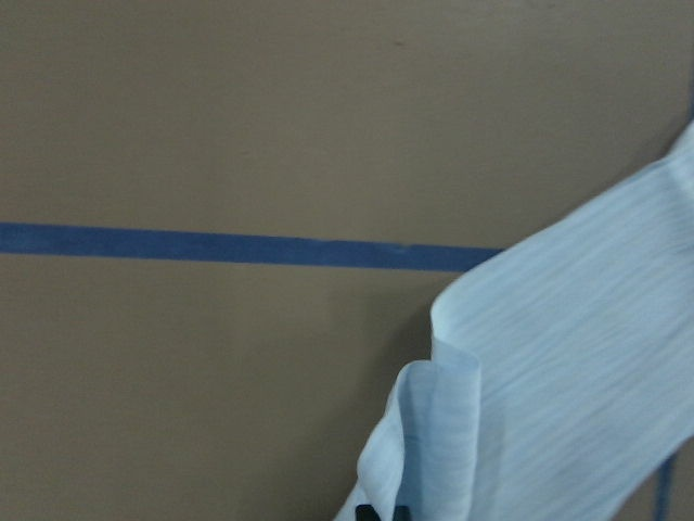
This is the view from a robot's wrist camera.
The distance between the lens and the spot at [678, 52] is twenty-five centimetres.
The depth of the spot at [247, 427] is twenty centimetres.
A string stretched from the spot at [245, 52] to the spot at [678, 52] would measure twenty-one centimetres.
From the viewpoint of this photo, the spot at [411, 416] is nineteen centimetres away.
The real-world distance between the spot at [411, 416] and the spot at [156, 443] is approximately nine centimetres.
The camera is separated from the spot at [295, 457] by twenty centimetres.
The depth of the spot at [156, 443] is nineteen centimetres.
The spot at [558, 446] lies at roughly twenty-one centimetres from the camera.
